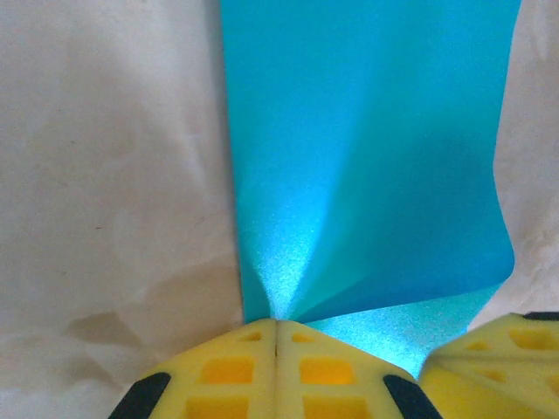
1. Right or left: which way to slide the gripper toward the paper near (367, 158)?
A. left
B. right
B.
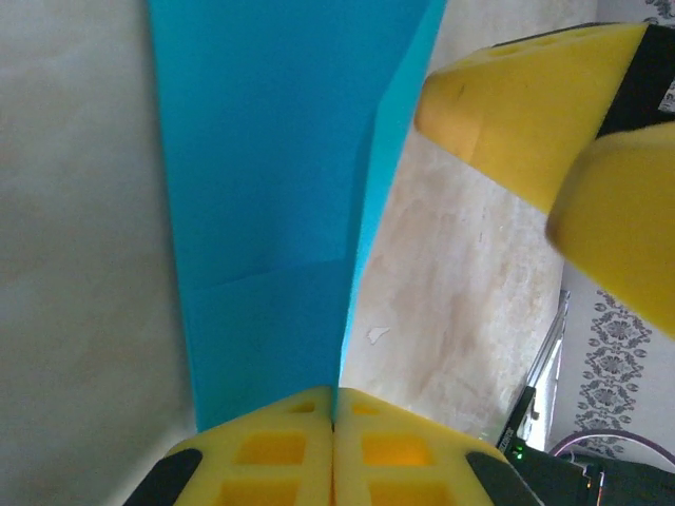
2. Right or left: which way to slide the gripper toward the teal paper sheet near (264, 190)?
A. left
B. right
A.
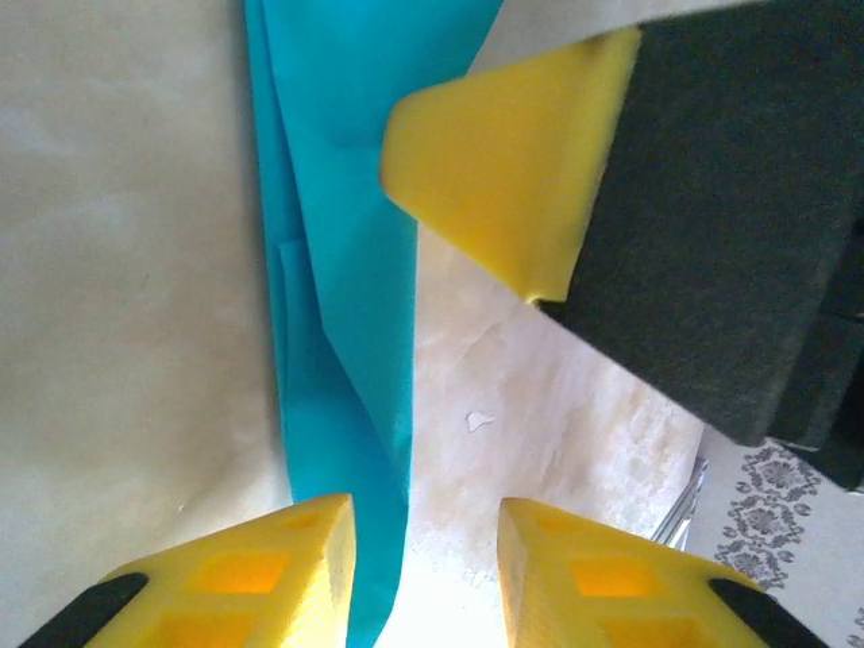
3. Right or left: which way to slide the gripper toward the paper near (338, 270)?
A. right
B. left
B.
